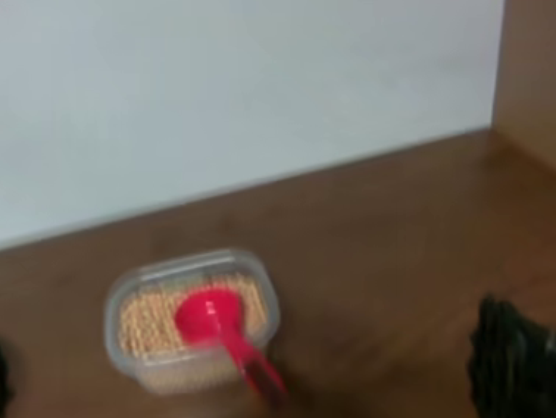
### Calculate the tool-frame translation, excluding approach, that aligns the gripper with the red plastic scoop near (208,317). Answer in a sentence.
The in-plane displacement from the gripper axis to the red plastic scoop near (208,317) amounts to 18 mm to the left and 231 mm down.

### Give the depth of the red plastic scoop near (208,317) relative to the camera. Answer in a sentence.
The red plastic scoop near (208,317) has a depth from the camera of 453 mm.

